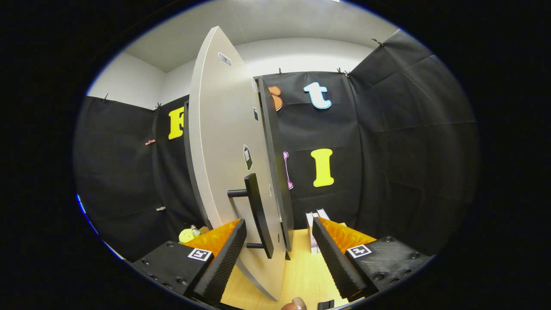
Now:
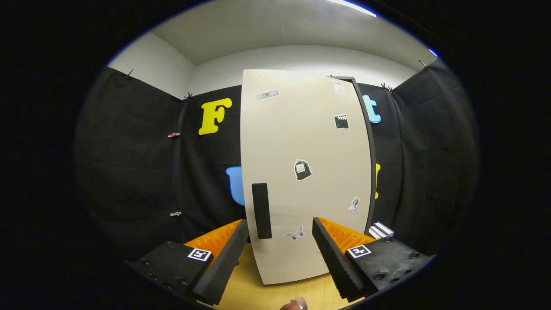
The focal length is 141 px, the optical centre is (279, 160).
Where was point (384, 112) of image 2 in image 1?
[337, 97]
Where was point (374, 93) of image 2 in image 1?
[327, 79]
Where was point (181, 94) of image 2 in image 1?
[152, 104]
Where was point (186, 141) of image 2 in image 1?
[160, 145]
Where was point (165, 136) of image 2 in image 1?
[143, 144]
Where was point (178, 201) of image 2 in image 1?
[161, 197]
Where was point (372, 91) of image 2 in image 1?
[325, 77]
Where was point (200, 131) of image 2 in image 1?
[170, 136]
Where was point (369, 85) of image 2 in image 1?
[323, 71]
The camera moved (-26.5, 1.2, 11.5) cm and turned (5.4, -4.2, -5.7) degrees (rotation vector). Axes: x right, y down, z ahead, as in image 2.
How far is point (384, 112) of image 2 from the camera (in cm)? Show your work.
In image 1: (337, 97)
Lens distortion: too large to triangulate
Estimated depth ≈ 82.3 cm
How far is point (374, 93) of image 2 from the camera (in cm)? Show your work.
In image 1: (327, 79)
Lens distortion: too large to triangulate
Estimated depth ≈ 84.3 cm
